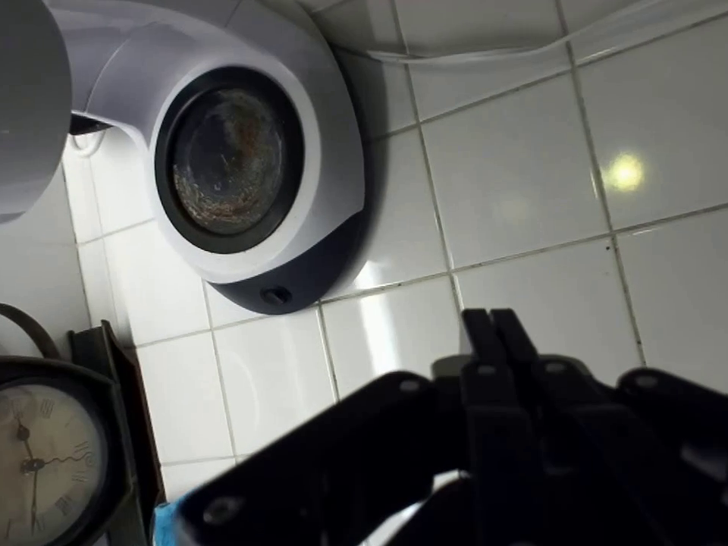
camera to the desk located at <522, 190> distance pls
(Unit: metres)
I'd say 0.377 m.
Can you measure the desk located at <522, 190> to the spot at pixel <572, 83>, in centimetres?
That's roughly 7.6 cm.
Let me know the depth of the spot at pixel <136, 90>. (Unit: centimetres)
Roughly 42.3 cm from the viewpoint.
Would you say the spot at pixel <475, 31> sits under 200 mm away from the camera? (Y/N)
N
